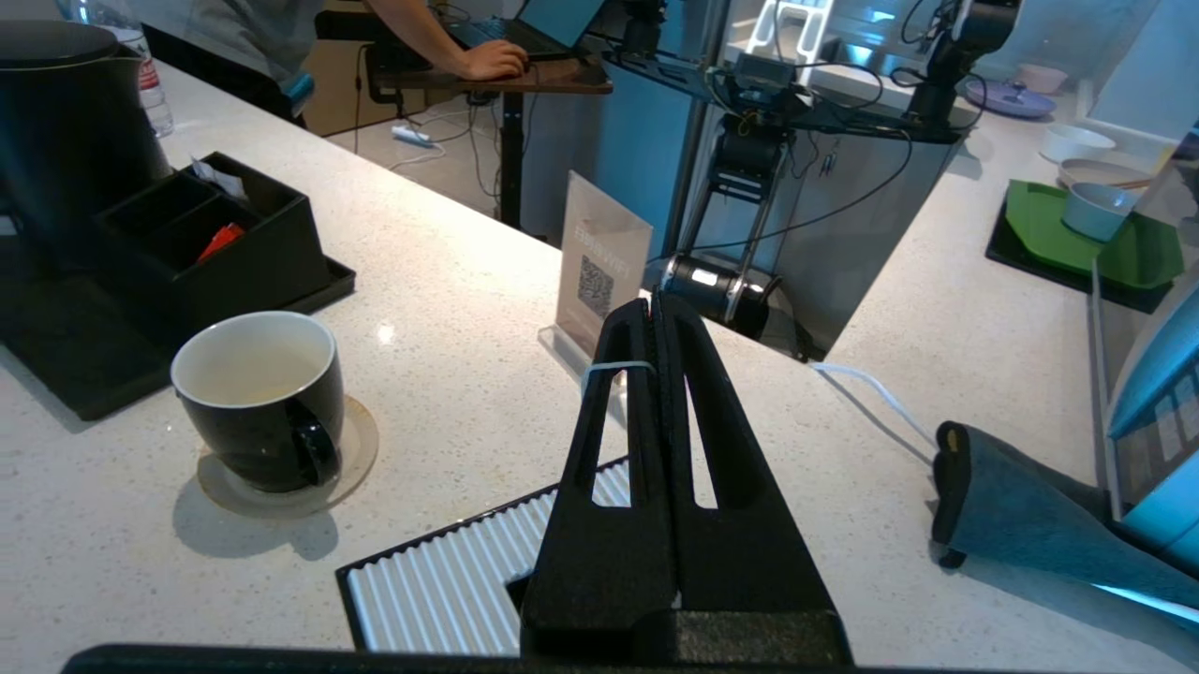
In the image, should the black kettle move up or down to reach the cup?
Down.

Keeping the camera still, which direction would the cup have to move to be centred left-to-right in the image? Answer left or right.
Right.

